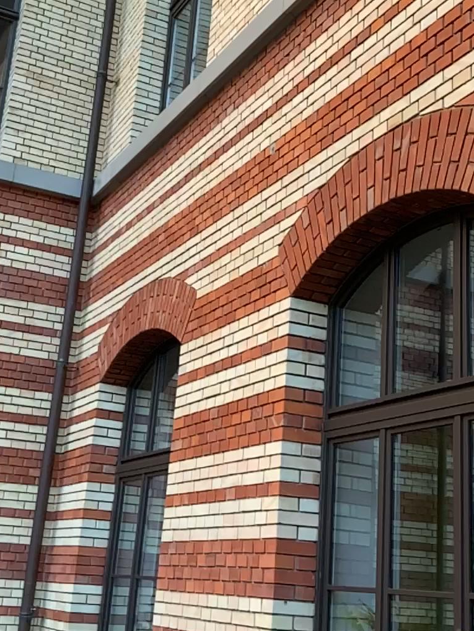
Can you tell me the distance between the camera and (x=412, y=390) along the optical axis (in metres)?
4.61

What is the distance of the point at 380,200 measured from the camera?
4745 millimetres

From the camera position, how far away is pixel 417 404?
15.0 feet

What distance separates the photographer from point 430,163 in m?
4.41

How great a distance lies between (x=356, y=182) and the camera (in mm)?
4862

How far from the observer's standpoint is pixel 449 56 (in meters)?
4.44
